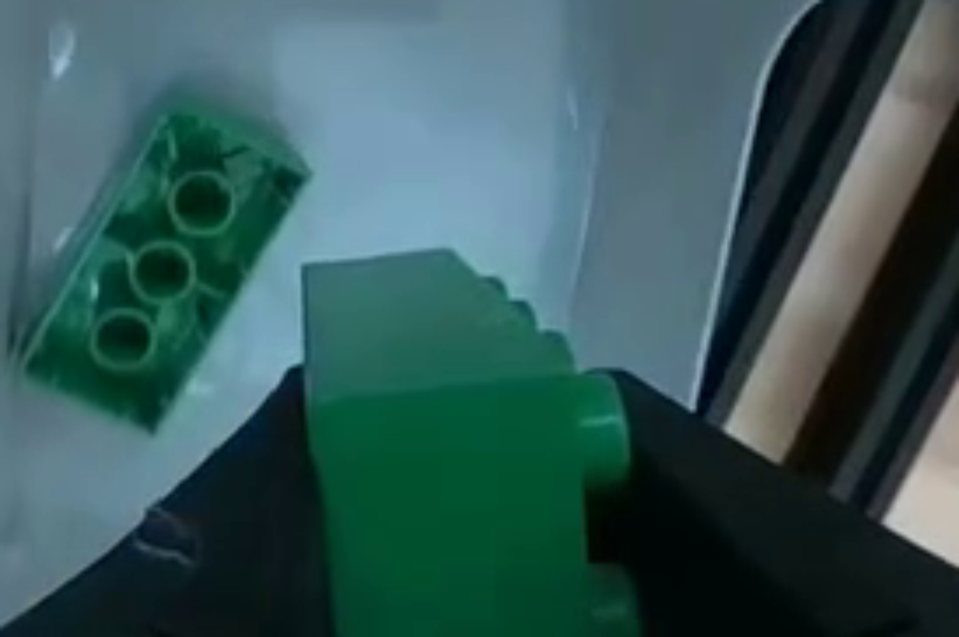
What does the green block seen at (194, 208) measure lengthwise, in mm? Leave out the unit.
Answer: 65
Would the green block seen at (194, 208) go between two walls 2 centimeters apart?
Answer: no
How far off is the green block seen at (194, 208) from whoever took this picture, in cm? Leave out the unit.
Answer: 22.6
